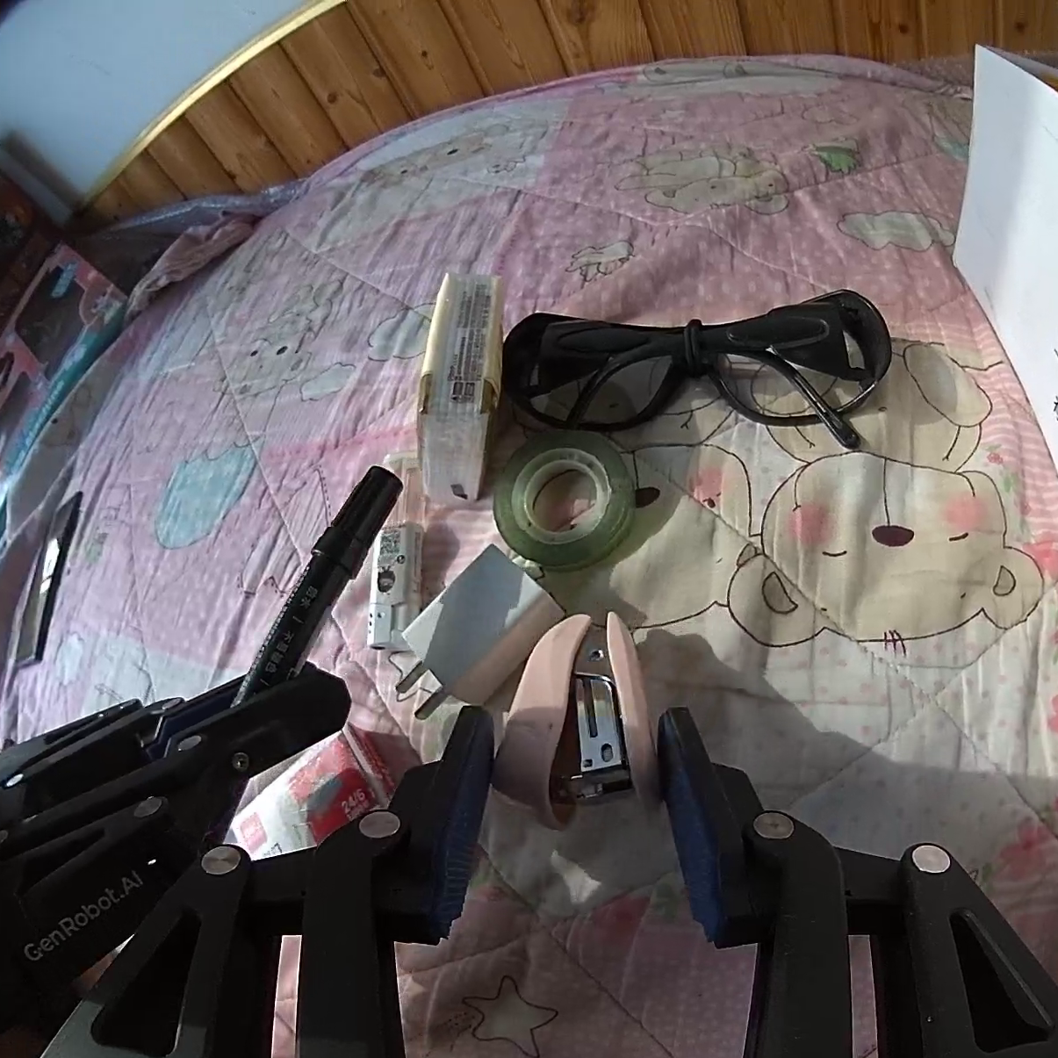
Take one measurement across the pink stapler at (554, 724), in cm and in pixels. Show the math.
Real span ≈ 3.1 cm
Edges: (503, 736), (646, 704)
Apparent span = √((646 − 503)² + (736 − 704)²) = 147 px
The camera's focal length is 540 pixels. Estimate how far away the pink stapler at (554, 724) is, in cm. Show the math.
Distance = focal length × real span / apparent span = 540 × 3.1 / 147 = 11.4 cm
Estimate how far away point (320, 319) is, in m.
0.304
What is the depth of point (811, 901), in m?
0.058
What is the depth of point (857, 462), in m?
0.159
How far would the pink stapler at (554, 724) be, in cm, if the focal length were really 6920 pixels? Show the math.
Distance = focal length × real span / apparent span = 6920 × 3.1 / 147 = 145.9 cm
